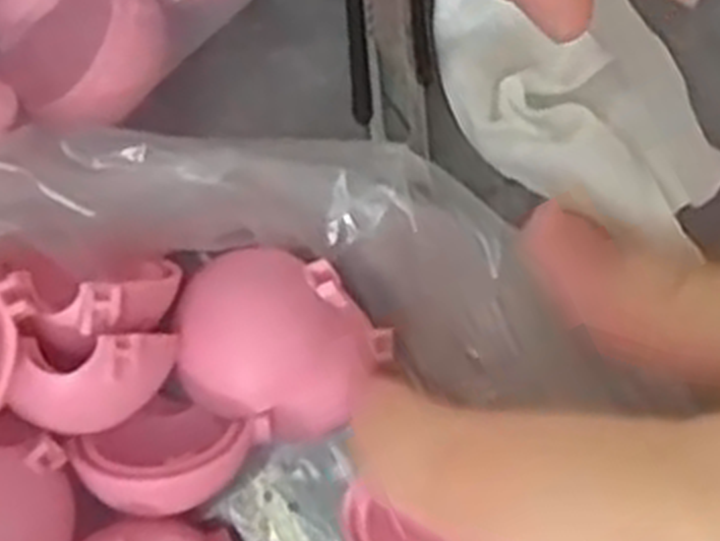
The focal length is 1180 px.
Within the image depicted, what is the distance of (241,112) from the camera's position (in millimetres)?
220

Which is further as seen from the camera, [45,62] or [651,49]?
[651,49]

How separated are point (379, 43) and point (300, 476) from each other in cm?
7.9

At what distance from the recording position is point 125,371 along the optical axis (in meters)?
0.177

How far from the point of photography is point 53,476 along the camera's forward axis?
185 mm

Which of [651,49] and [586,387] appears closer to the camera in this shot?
[586,387]

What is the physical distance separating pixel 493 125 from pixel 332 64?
0.034m

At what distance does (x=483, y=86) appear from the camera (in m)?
0.213

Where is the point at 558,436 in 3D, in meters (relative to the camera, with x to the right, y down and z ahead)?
(0.026, 0.022, 0.158)

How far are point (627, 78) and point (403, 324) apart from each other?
6.1cm

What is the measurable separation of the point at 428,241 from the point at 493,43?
41 millimetres

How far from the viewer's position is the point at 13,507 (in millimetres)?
182

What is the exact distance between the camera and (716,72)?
0.713 ft

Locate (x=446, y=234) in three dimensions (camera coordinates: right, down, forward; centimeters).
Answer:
(1.5, -0.6, 20.3)

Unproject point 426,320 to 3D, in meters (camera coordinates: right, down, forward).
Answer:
(0.012, 0.009, 0.208)

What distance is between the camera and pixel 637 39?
8.45 inches

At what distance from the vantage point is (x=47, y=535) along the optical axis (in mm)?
186

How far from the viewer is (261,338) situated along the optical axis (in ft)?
0.648

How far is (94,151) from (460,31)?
0.074 m

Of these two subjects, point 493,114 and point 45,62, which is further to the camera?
point 493,114
